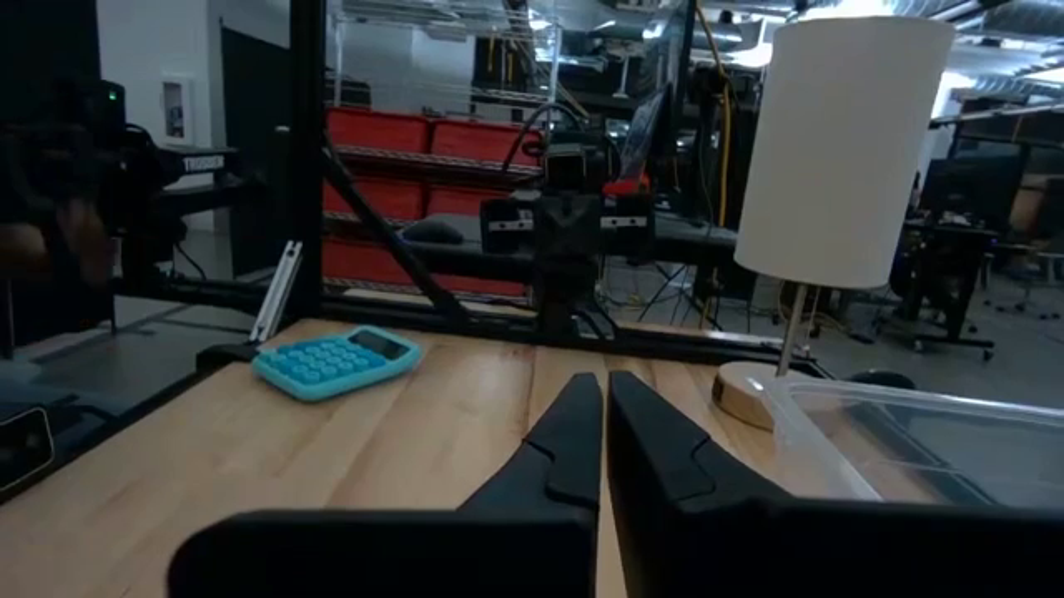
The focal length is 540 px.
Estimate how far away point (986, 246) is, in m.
3.98
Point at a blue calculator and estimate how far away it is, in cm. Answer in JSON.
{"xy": [320, 367], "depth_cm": 54.0}
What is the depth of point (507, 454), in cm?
47.1
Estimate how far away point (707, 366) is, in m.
0.75
